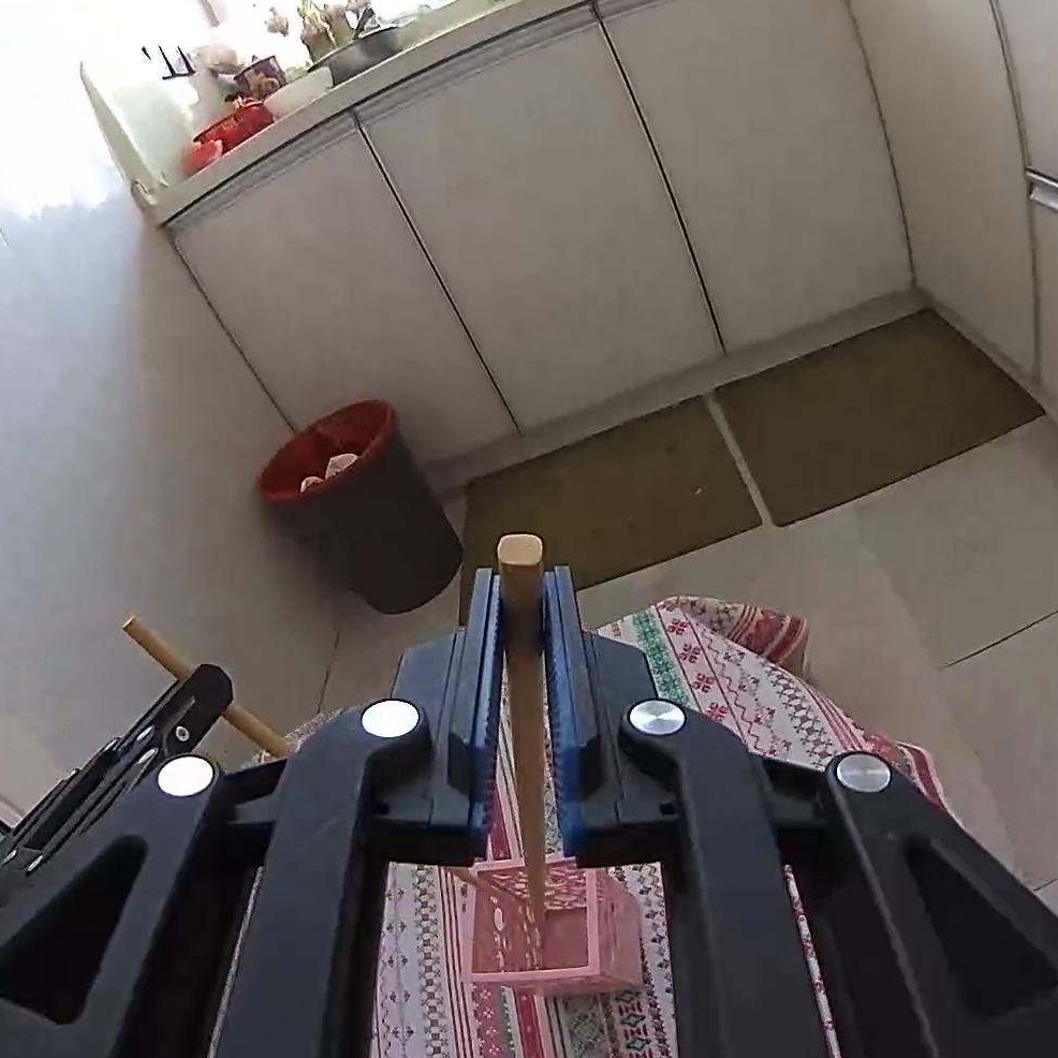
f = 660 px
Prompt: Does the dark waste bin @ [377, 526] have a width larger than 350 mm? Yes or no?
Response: no

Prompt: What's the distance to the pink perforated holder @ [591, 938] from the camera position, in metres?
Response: about 0.261 m

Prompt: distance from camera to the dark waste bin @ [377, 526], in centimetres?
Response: about 100.6 cm

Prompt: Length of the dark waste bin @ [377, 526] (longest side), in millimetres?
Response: about 365 mm

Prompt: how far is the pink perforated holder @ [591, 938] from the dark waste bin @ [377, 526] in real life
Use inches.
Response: about 31.4 in

